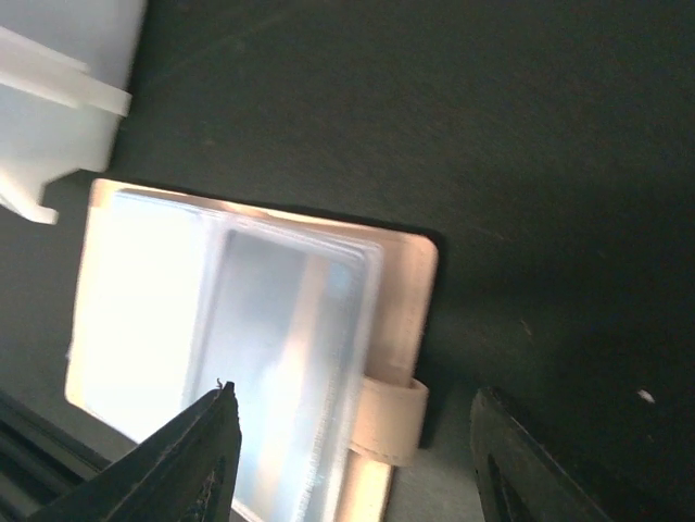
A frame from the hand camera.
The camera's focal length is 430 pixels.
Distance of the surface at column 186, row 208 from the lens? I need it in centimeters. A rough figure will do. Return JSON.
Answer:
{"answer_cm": 16}
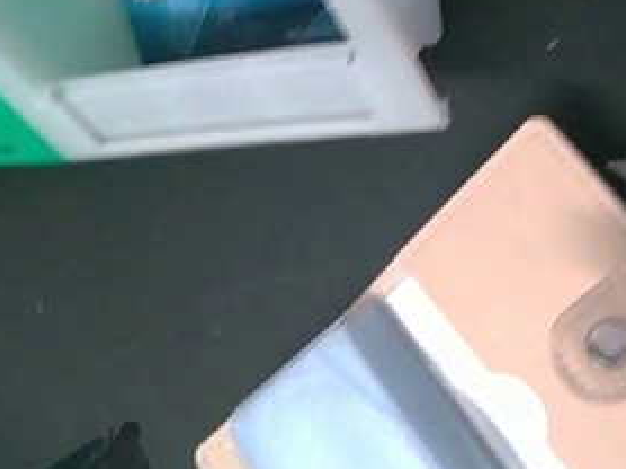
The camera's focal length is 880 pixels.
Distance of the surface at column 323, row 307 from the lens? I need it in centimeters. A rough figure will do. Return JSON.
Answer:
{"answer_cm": 27}
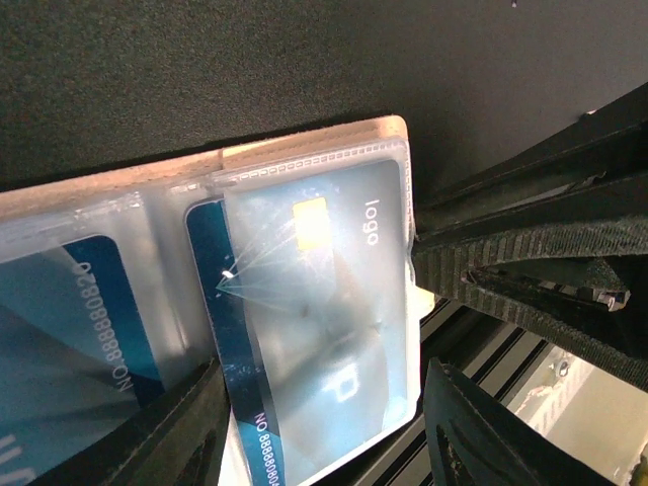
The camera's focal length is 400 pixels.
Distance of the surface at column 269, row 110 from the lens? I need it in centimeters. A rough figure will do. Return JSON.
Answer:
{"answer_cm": 9}
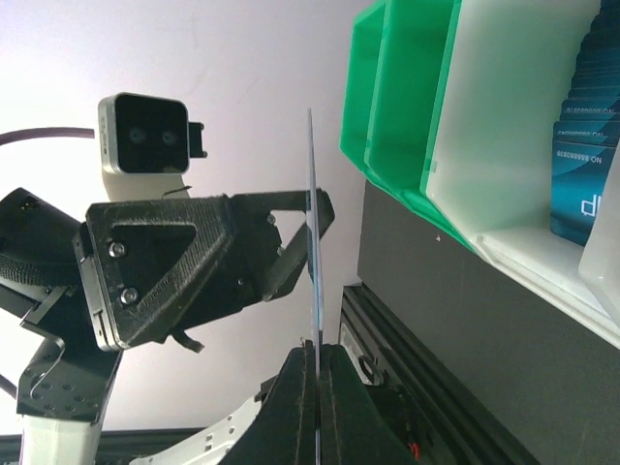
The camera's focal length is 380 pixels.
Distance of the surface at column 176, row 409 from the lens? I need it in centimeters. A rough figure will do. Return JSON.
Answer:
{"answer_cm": 69}
